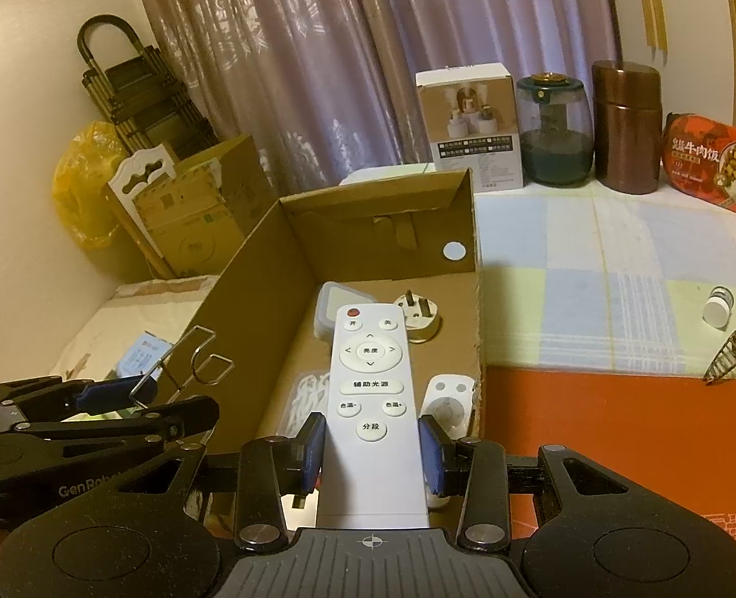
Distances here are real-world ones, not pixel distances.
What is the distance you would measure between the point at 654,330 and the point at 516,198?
0.294m

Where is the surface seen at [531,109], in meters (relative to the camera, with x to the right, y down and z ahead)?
(0.227, -0.272, 0.460)

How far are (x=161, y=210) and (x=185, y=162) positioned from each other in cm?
26.7

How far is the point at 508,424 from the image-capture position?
0.282 meters

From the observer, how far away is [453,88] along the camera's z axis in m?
0.455

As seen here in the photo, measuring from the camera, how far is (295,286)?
0.438m

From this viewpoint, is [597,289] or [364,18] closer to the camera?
[597,289]

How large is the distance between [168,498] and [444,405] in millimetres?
258

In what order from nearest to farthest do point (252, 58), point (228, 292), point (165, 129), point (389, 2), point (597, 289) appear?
point (228, 292) < point (597, 289) < point (389, 2) < point (252, 58) < point (165, 129)

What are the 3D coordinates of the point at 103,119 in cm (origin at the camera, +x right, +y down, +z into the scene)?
(-113.4, -80.5, 123.4)

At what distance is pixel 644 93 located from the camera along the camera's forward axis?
368 mm

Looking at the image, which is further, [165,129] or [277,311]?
[165,129]

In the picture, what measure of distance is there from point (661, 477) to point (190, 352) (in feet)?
1.228

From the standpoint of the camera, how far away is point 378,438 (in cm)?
12.8

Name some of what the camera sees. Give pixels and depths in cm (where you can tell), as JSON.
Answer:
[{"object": "small white bottle", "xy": [719, 307]}, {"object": "glass jar", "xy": [555, 130]}, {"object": "white carton", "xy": [468, 125], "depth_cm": 48.8}, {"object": "long white remote", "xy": [370, 387], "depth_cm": 15.0}, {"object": "red food pack", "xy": [719, 164]}, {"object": "brown canister", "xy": [627, 130], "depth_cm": 41.6}]

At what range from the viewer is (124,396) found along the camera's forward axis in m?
0.192

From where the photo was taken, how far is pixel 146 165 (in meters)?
1.236

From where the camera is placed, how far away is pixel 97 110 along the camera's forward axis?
1.211m
